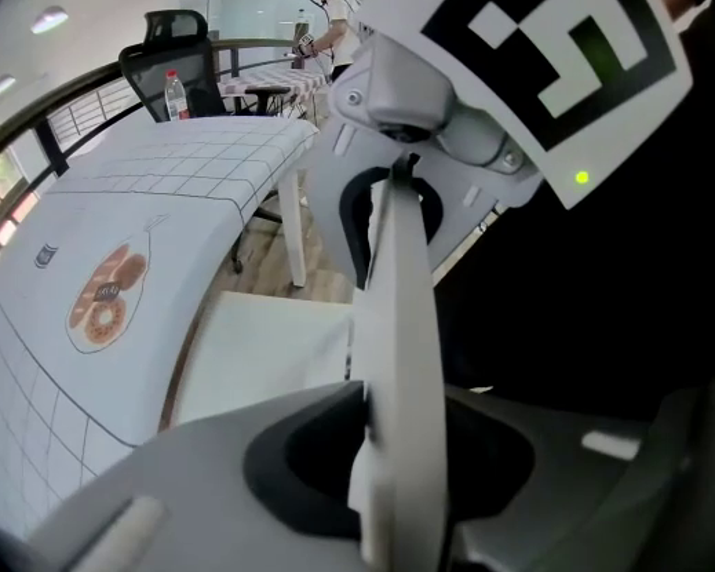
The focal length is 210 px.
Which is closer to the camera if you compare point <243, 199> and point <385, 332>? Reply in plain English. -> It's point <385, 332>.
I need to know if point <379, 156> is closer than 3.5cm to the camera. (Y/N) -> N
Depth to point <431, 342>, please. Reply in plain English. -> Somewhere near 9.0cm.
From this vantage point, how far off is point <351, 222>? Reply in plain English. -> 11.2cm from the camera.
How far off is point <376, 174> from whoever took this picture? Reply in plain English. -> Close to 9.0cm.
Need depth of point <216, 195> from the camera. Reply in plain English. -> 26.4cm, roughly.
